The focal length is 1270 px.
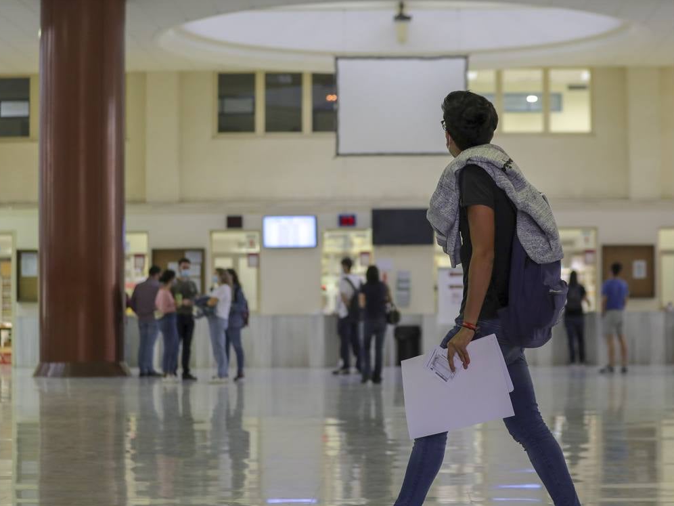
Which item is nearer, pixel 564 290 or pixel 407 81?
pixel 564 290

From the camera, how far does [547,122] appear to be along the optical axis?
24178 mm

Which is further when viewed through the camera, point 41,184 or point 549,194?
point 549,194

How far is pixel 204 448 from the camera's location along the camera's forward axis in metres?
7.51

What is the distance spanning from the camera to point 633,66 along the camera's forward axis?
76.9 feet

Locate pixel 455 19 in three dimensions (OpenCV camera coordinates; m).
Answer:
(2.20, -4.35, 23.56)

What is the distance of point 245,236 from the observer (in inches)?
943

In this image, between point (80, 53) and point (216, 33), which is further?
point (216, 33)

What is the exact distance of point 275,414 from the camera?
33.7 feet

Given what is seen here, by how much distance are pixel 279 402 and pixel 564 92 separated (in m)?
14.2

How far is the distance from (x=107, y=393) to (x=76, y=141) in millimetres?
5016

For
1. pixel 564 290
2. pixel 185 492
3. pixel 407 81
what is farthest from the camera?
pixel 407 81

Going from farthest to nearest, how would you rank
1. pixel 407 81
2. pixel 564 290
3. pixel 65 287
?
pixel 407 81, pixel 65 287, pixel 564 290

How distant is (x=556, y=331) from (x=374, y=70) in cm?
536

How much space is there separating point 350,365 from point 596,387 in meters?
6.32

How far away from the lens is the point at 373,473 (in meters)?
6.24

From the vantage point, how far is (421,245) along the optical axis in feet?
77.0

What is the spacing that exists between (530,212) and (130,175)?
20861mm

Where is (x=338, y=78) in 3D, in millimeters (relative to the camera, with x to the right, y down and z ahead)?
(17, -2908, 21174)

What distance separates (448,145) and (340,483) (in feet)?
7.30

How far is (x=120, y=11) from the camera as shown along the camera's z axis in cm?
1784

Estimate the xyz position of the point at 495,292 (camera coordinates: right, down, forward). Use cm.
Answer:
(50, 13, 397)

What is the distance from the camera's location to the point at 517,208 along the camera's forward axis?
3.96m
